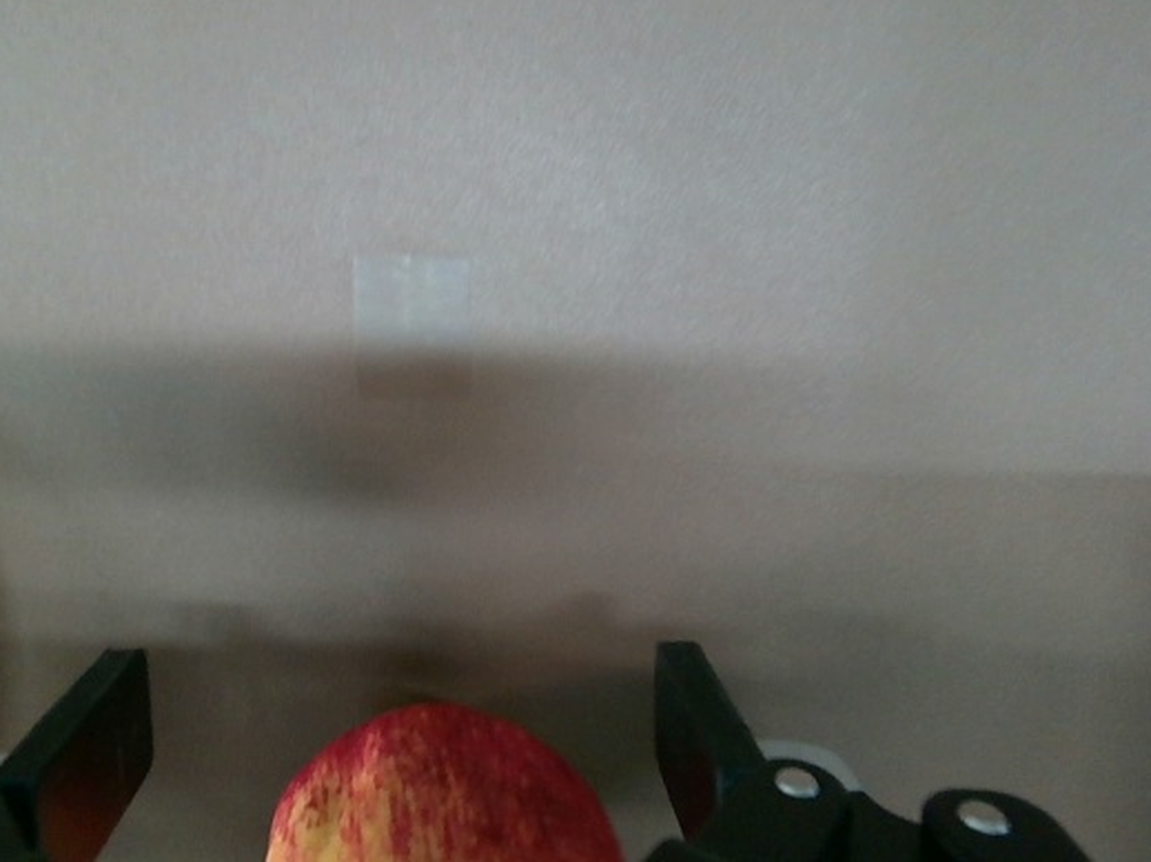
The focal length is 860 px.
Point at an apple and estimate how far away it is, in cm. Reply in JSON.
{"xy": [433, 783], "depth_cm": 14.6}
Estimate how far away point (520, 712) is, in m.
0.180
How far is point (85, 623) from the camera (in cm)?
17.8
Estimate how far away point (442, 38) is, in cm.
17.3
